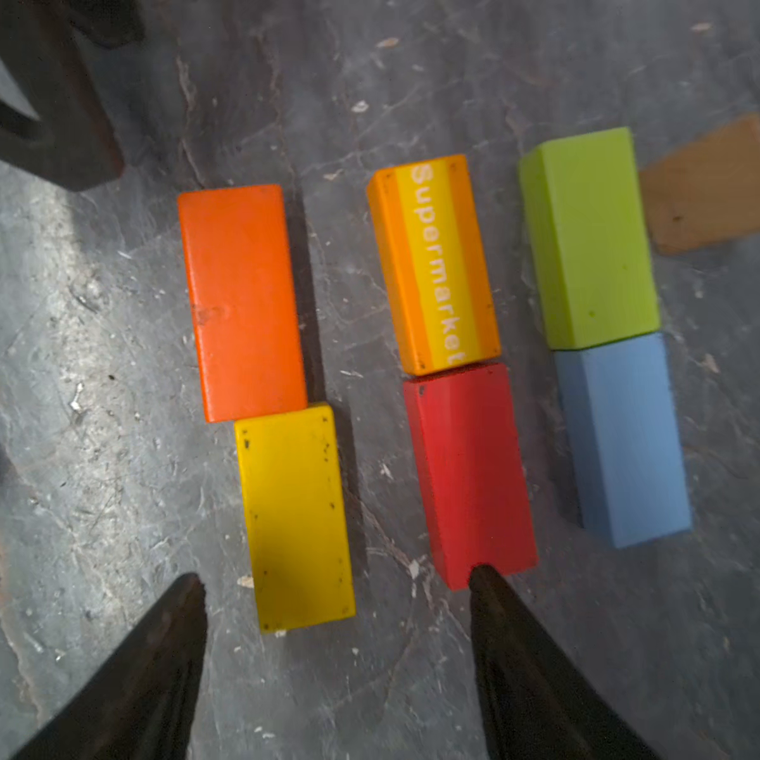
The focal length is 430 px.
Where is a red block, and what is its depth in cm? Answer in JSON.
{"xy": [469, 474], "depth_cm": 12.8}
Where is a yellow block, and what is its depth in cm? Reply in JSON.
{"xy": [293, 520], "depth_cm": 12.2}
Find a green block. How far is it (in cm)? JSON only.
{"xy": [588, 238], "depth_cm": 13.1}
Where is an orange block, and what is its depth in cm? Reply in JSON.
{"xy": [241, 303], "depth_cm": 11.9}
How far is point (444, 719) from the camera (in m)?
0.14
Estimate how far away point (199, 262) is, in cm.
11.7
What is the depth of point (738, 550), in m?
0.16
